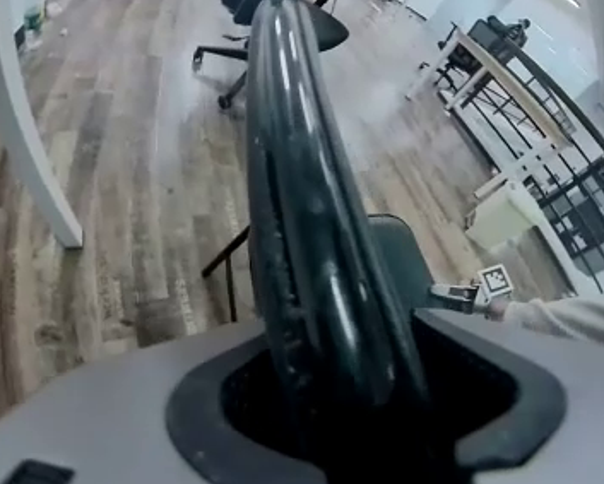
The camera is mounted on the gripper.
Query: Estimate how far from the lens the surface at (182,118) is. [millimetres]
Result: Maybe 1019mm.
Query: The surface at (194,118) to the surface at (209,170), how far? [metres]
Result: I'd say 0.290m.
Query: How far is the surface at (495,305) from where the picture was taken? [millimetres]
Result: The camera is 468mm from the surface at (495,305).
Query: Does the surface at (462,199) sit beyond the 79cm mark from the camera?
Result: yes
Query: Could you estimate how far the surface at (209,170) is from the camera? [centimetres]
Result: 97.1cm, roughly.
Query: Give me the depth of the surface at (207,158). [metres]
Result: Somewhere near 0.989m.
